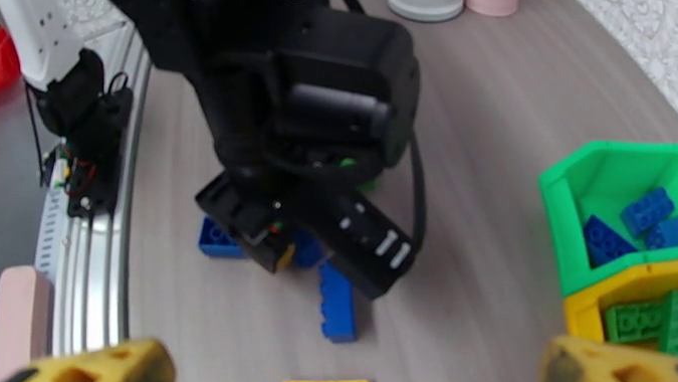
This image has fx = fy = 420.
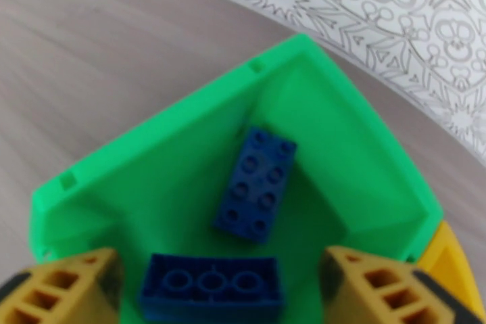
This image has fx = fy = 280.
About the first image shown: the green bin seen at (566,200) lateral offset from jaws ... Right by 7.0 inches
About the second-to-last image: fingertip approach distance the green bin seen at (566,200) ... 8.8 inches
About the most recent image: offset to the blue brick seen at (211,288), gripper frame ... Left by 0.3 inches, down by 0.3 inches, back by 0.2 inches
